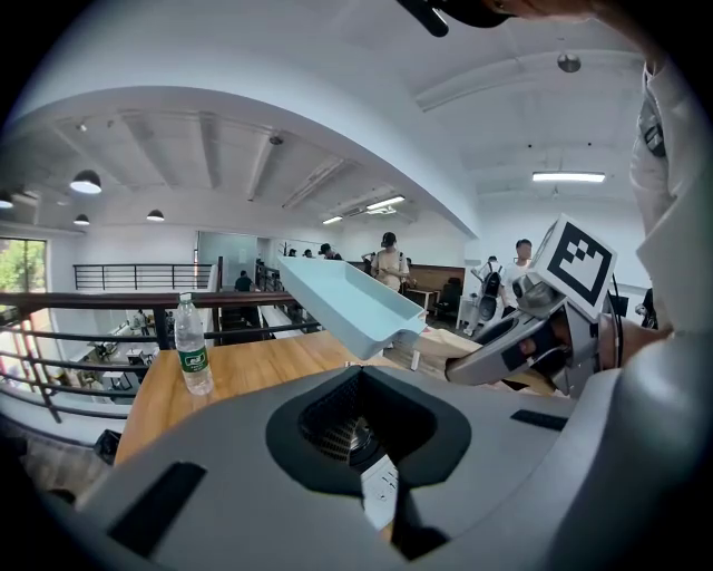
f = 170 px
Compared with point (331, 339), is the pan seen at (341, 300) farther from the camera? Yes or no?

No

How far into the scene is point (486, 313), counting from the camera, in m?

Around 2.821 m.

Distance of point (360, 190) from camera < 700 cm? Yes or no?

Yes

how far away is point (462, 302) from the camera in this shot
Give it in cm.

It's about 347.3 cm away.

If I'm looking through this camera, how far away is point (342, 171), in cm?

It's about 348.5 cm away.

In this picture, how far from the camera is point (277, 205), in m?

About 5.537 m from the camera.

